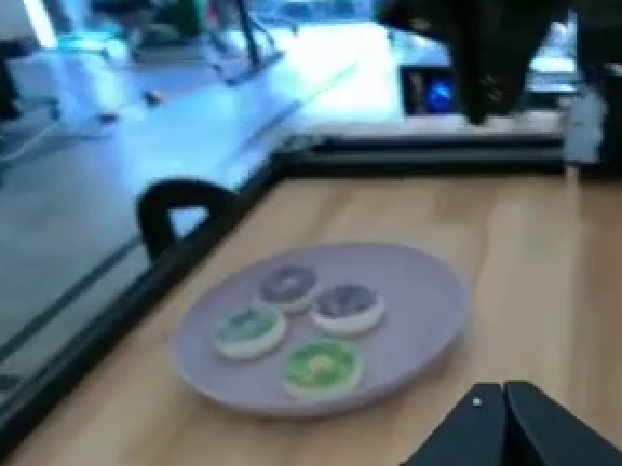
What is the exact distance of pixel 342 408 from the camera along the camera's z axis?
40.3 cm

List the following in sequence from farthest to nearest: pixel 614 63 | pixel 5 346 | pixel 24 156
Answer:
pixel 24 156, pixel 5 346, pixel 614 63

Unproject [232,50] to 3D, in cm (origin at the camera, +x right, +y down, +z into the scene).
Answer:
(-54.2, -132.9, 547.7)

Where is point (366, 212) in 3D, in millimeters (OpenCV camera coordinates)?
(54, -19, 663)

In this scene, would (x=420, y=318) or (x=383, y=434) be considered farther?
(x=420, y=318)

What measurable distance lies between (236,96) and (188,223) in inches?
166.40

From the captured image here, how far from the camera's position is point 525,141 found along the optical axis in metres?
0.716

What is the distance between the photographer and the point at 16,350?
243.2 centimetres

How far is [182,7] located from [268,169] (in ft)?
15.662

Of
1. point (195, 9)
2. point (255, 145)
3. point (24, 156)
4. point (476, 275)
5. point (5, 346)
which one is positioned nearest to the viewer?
point (476, 275)

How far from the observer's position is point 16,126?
463.0cm

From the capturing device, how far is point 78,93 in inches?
201.03

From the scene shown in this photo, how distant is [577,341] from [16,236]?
323.3 centimetres

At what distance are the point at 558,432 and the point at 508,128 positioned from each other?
726mm

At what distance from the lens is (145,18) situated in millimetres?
5328

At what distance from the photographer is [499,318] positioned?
466 millimetres

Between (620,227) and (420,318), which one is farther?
(620,227)

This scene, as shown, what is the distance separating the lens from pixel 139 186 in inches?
142.92

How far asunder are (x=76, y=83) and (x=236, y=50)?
112.0 cm

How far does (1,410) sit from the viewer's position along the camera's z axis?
18.16 inches

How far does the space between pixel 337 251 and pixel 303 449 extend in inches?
7.87

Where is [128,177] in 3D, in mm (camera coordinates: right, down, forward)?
(-882, -263, 3754)

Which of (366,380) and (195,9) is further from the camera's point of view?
(195,9)
